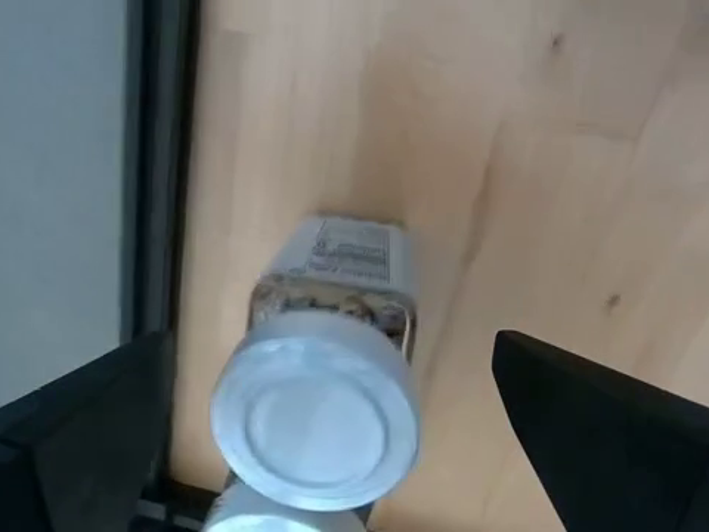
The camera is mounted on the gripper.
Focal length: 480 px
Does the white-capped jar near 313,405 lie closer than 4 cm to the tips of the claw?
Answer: Yes.
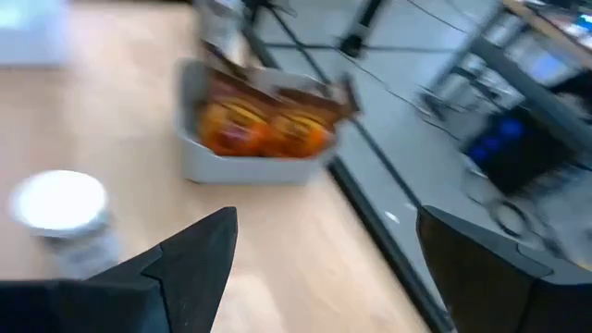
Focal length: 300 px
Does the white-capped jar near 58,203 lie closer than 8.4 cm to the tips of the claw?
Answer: No.
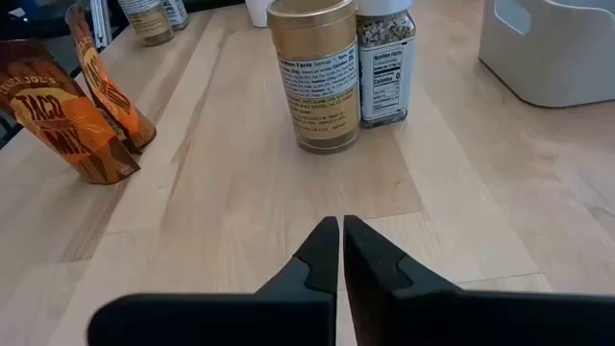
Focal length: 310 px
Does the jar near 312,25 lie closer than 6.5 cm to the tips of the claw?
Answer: No.
